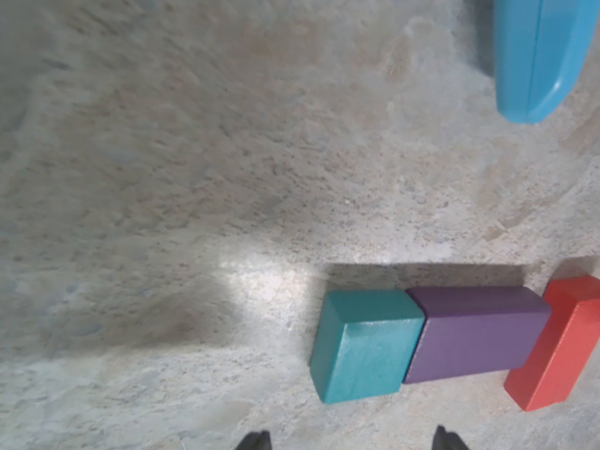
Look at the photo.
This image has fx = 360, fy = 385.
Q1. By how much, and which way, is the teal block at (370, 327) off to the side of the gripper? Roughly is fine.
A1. right: 4 mm

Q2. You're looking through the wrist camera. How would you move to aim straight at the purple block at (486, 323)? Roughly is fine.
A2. right: 45 mm, then up: 7 mm

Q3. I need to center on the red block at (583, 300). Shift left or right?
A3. right

